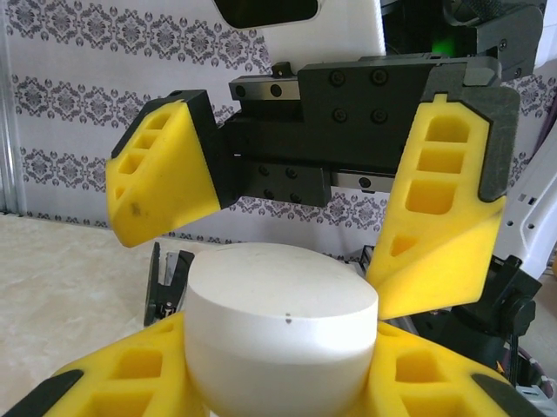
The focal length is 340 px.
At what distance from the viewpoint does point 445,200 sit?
8.8 cm

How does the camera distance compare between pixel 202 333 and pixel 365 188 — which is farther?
pixel 365 188

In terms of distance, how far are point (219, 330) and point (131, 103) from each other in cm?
65.5

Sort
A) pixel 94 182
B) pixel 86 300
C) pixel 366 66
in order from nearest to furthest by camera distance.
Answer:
pixel 366 66 → pixel 86 300 → pixel 94 182

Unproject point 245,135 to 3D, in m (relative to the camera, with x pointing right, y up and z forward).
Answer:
(-0.014, 0.039, 0.174)

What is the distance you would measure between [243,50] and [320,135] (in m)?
0.504

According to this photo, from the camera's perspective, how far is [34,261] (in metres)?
0.491

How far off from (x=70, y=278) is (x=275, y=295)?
0.494 metres

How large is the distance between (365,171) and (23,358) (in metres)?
0.377

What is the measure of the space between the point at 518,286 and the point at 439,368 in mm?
357

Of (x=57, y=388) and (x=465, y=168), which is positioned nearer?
(x=57, y=388)

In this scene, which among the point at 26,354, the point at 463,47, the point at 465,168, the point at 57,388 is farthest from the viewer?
the point at 26,354

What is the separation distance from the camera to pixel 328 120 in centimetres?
14.6

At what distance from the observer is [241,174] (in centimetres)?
18.6

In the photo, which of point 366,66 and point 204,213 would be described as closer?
point 366,66

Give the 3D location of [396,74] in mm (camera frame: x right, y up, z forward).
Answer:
(44, 49, 122)

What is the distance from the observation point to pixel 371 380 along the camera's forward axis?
0.060 metres

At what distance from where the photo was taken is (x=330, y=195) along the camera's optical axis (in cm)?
17.3

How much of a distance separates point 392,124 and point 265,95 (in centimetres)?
6.2

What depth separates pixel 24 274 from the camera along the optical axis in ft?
1.505

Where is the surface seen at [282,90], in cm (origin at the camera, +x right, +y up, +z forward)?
(0.4, 5.6, 15.7)

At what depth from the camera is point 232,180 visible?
186mm

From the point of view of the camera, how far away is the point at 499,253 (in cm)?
35.3
